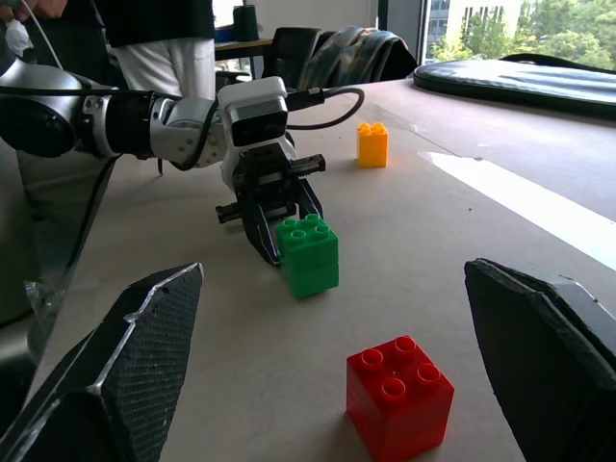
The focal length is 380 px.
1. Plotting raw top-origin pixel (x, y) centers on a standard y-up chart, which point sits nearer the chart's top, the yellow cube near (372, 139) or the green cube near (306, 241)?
the green cube
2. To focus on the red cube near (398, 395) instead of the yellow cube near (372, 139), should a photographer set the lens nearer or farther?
nearer
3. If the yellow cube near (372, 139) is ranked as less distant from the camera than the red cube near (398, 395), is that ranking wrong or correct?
wrong
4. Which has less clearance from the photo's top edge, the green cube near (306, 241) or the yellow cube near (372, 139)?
the yellow cube
